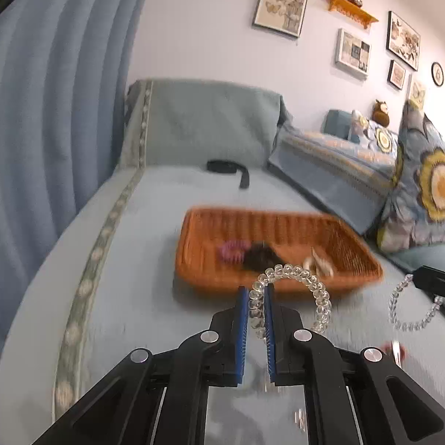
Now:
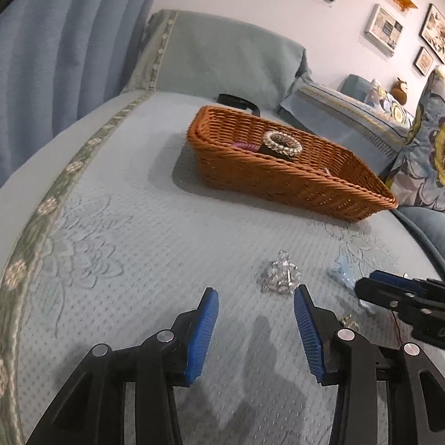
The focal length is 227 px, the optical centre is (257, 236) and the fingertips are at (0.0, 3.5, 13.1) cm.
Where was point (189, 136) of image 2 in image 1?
[177, 266]
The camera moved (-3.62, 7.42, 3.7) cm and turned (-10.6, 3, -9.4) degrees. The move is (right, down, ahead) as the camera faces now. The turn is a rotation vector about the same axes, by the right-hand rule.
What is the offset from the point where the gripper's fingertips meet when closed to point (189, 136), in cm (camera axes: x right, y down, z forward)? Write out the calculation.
Match in image 1: (177, 266)
Lens distortion: too large to triangulate
Depth by eye: about 19.9 cm
Right of the camera: about -6.6 cm
Down from the camera: about -9.7 cm
Offset = (right, down, depth) - fingertips = (-6.6, -9.7, 19.9) - (0.0, 3.5, 13.1) = (-6.6, -13.2, 6.8) cm
Between the fingers? no
